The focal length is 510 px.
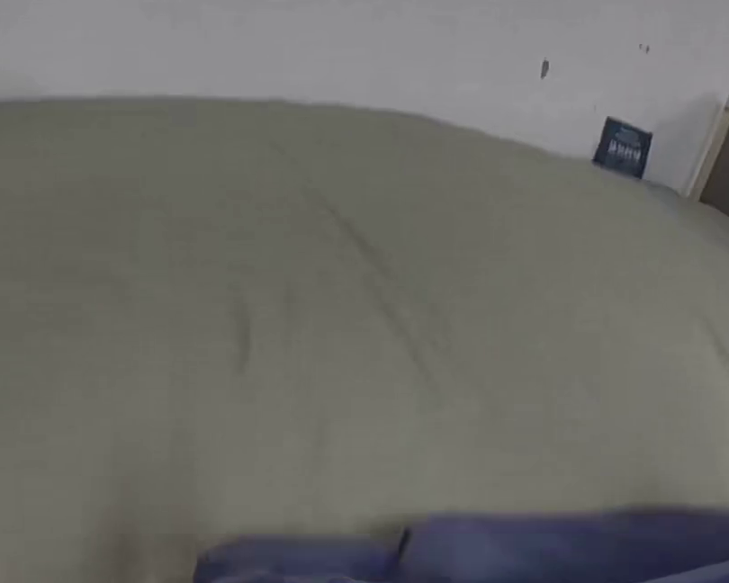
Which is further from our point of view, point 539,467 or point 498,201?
point 498,201

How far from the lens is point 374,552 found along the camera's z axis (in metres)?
0.208

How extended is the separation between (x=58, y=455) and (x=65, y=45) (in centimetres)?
99.8

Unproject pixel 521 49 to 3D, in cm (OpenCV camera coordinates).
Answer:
(37.5, -56.7, 110.2)

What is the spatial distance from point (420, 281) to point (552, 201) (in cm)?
41.5

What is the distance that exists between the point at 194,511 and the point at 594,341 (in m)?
0.362

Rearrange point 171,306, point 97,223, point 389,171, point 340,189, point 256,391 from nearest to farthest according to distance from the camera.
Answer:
1. point 256,391
2. point 171,306
3. point 97,223
4. point 340,189
5. point 389,171

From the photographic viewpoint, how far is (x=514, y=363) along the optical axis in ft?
1.198

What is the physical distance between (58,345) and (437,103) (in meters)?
1.038

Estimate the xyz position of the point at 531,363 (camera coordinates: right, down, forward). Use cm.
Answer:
(12.6, 4.9, 37.2)

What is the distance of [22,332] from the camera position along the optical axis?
27.5cm

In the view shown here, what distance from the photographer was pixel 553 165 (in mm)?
1008

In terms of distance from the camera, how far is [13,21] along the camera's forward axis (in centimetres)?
80.8

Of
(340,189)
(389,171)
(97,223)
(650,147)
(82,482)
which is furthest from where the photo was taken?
(650,147)

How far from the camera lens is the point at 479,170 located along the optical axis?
788mm

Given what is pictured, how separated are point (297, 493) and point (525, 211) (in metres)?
0.538

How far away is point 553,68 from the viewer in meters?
1.140

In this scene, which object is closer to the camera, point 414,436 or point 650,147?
point 414,436

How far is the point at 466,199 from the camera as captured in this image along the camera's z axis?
643mm

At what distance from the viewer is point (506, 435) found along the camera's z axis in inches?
11.95

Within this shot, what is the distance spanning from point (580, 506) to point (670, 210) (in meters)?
0.960

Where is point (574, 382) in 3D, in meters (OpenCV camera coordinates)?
(0.161, 0.061, 0.369)

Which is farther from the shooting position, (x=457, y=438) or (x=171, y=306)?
(x=171, y=306)
